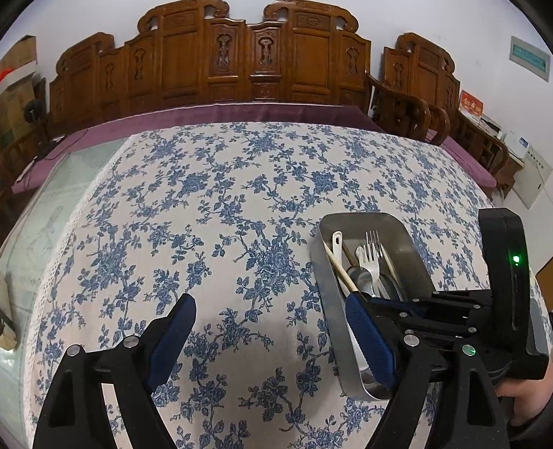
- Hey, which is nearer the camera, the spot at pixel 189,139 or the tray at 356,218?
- the tray at 356,218
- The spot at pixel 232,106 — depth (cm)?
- approx. 97.2 cm
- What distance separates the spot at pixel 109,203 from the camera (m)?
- approx. 0.327 m
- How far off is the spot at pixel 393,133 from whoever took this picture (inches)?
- approx. 34.2 in
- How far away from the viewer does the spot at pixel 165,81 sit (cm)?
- approx. 93.5 cm
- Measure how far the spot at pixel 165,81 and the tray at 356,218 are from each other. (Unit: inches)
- approx. 48.9 in
